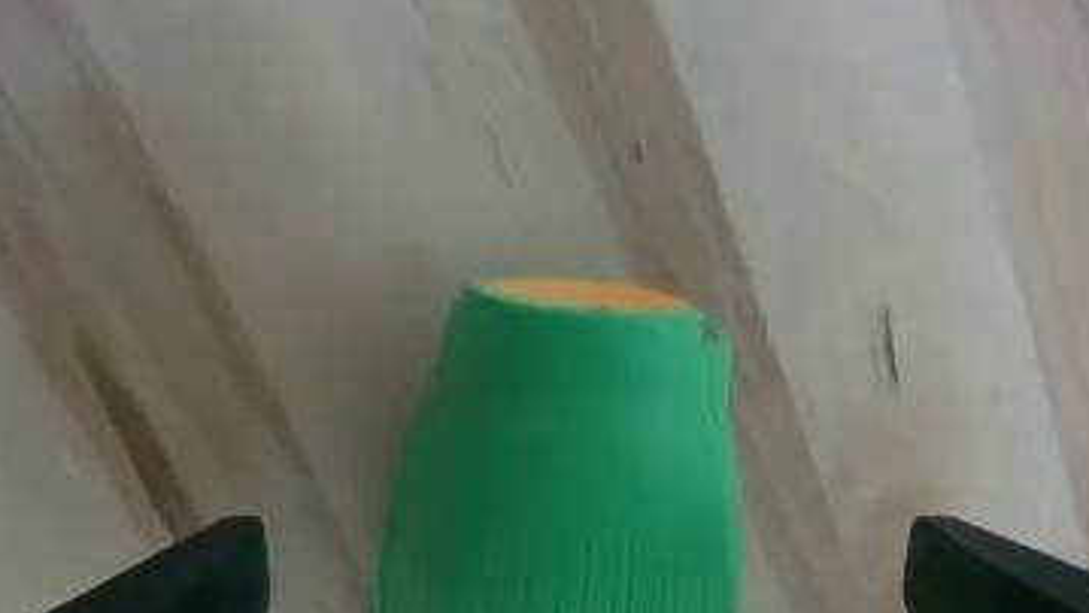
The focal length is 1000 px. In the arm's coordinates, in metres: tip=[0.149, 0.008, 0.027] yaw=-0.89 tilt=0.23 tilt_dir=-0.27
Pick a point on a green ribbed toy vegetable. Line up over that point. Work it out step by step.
Green ribbed toy vegetable: pixel (565, 535)
Where the gripper would land: (620, 561)
Offset right in the picture: about -0.006 m
Offset up in the picture: about 0.004 m
Picture right, in the arm's axes = (cos(yaw), sin(yaw)) = (cos(-0.89), sin(-0.89)) = (0.629, -0.777)
Picture up, in the arm's axes = (-sin(yaw), cos(yaw)) = (0.777, 0.629)
Move = offset right * picture right + offset up * picture up = -0.006 * (0.629, -0.777) + 0.004 * (0.777, 0.629) = (-0.001, 0.007) m
New position = tip + move = (0.149, 0.008) + (-0.001, 0.007) = (0.148, 0.015) m
Length of the move = sqrt((-0.001)^2 + 0.007^2) = 0.007 m
Already lined up (within 0.02 m)? 0.007 < 0.02, so yes
